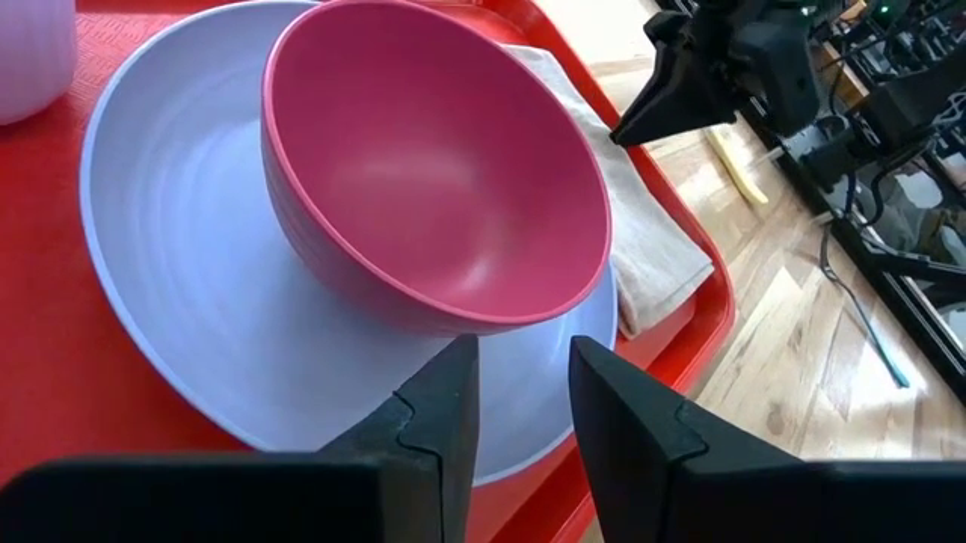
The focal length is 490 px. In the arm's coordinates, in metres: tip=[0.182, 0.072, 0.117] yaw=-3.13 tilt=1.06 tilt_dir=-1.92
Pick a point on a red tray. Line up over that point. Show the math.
Red tray: pixel (88, 401)
Where the gripper would land: (349, 470)
Gap right in the image ≈ -0.092 m
Gap up in the image ≈ 0.011 m
Image right, in the arm's axes = (cos(yaw), sin(yaw)) = (cos(-3.13), sin(-3.13)) = (-1.000, -0.012)
Image up, in the arm's axes = (-sin(yaw), cos(yaw)) = (0.012, -1.000)
Move = gap right × image right + gap up × image up = -0.092 × (-1.000, -0.012) + 0.011 × (0.012, -1.000) = (0.092, -0.010) m
Goal = tip + move = (0.182, 0.072) + (0.092, -0.010) = (0.274, 0.062) m
Distance to move = √(0.092² + (-0.010)²) = 0.093 m
Lined up before moving (within 0.02 m)? 0.093 ≥ 0.02, so no
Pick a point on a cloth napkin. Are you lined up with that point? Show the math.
Cloth napkin: pixel (661, 264)
Where the gripper would land: (349, 470)
Gap right in the image ≈ 0.204 m
Gap up in the image ≈ 0.168 m
Image right, in the arm's axes = (cos(yaw), sin(yaw)) = (cos(-3.13), sin(-3.13)) = (-1.000, -0.012)
Image up, in the arm's axes = (-sin(yaw), cos(yaw)) = (0.012, -1.000)
Move = gap right × image right + gap up × image up = 0.204 × (-1.000, -0.012) + 0.168 × (0.012, -1.000) = (-0.202, -0.170) m
Goal = tip + move = (0.182, 0.072) + (-0.202, -0.170) = (-0.020, -0.098) m
Distance to move = √((-0.202)² + (-0.170)²) = 0.264 m
Lined up (within 0.02 m)? 0.264 ≥ 0.02, so no
